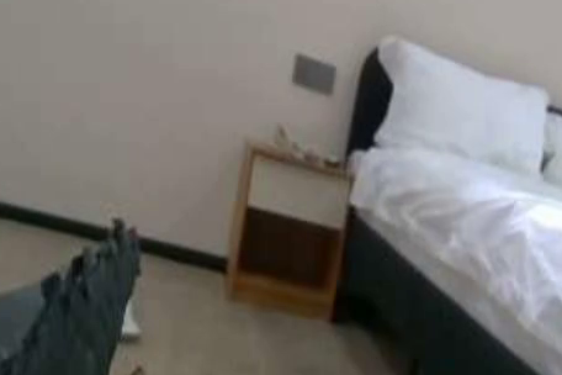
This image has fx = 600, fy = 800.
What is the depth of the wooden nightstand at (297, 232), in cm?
222.5
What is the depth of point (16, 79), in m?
2.259
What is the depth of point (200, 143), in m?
2.439
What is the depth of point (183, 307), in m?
2.017
